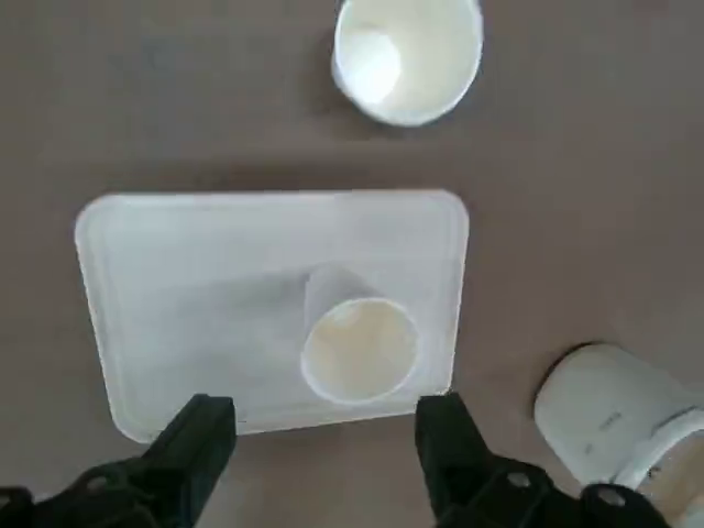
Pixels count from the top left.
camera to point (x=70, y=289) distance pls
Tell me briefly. In camera coordinates, point (x=70, y=289) has a depth of 32.2 centimeters.
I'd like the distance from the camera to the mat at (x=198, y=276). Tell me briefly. Seen from the camera, the mat at (x=198, y=276) lies at a depth of 33.5 centimeters.
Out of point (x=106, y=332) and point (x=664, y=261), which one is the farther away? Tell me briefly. Of point (x=106, y=332) and point (x=664, y=261), the more remote from the camera is point (x=664, y=261).
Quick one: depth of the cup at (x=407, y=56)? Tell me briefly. Measured from the camera, the cup at (x=407, y=56) is 30.2 centimeters away.
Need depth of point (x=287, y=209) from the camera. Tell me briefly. Point (x=287, y=209) appears at a camera distance of 33.2 centimeters.
